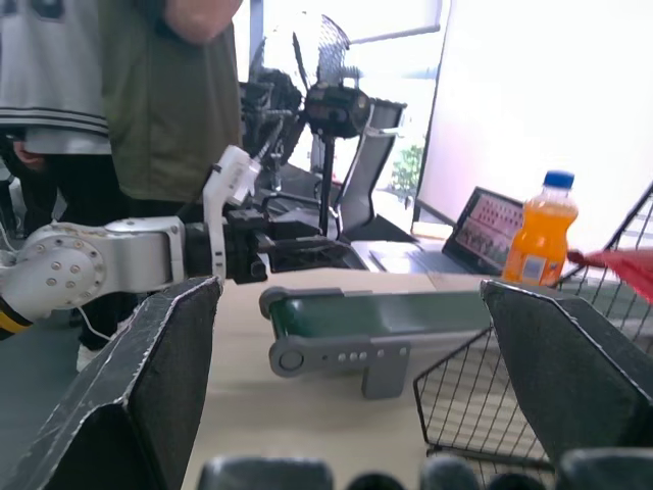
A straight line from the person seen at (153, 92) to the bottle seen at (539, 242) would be 80.4 cm long.
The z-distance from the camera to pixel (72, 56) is 86.9 cm.
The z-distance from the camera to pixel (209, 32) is 84.8 cm.
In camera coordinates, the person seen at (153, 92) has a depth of 86.7 cm.
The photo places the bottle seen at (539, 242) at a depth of 47.5 cm.
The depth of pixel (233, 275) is 34.8 cm.
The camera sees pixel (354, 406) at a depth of 38.5 cm.
